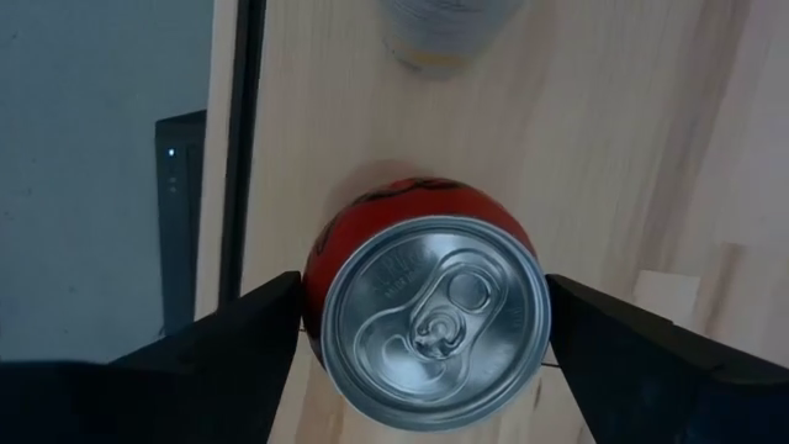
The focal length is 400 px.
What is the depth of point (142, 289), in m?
1.090
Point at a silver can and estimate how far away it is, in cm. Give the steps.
Pixel: (437, 326)
Opposite edges: (322, 323), (549, 323)
Size in the image = 549 - 322 = 227 px
Actual size ≈ 5.4 cm
Distance = focal length · actual size / size in the image = 400 · 5.4 / 227 = 9.5 cm
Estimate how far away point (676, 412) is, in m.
0.068
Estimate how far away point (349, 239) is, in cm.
9.5
